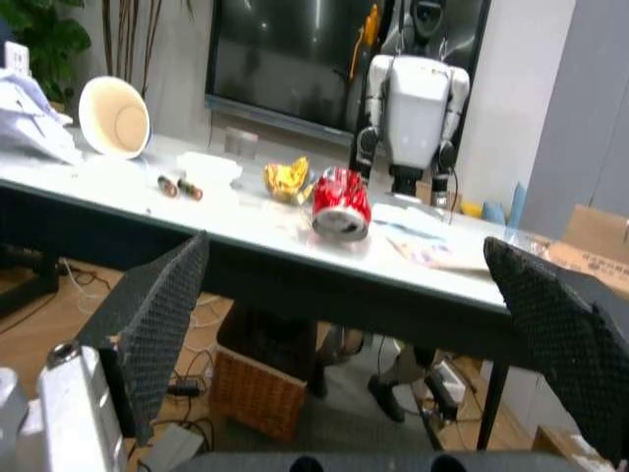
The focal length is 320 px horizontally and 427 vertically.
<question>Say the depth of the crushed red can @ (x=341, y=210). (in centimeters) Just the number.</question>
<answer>28.2</answer>
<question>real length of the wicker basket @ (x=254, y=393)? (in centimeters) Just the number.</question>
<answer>29.1</answer>
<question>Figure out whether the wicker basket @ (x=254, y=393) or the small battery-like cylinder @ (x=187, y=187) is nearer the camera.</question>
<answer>small battery-like cylinder</answer>
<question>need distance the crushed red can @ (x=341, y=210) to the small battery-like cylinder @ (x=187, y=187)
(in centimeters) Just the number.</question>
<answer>17.9</answer>
